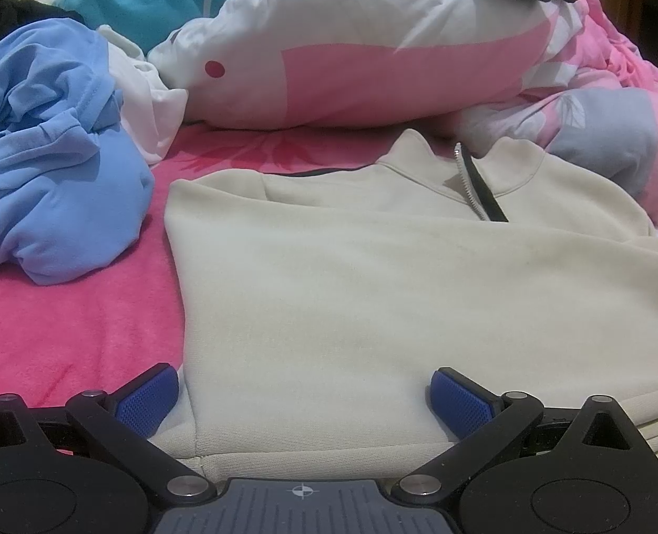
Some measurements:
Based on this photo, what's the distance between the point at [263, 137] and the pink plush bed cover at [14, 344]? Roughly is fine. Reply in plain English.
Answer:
33 centimetres
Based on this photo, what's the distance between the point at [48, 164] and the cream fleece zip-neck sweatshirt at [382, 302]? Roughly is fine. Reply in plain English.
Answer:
20 centimetres
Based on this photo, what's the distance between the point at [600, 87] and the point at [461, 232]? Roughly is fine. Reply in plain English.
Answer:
35 centimetres
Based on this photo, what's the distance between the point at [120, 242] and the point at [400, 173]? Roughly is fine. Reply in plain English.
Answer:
23 centimetres
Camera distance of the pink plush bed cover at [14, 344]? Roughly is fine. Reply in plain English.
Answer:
Its depth is about 15 centimetres.
